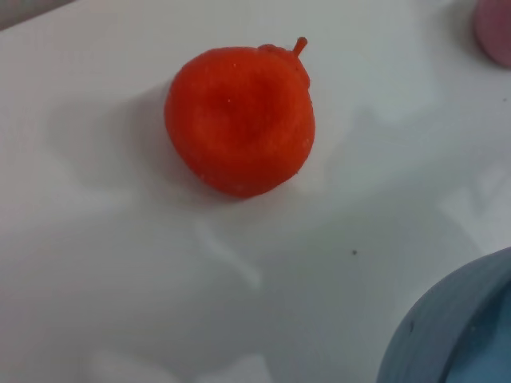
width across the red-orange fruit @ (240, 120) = 8 cm
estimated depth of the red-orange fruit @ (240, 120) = 25 cm
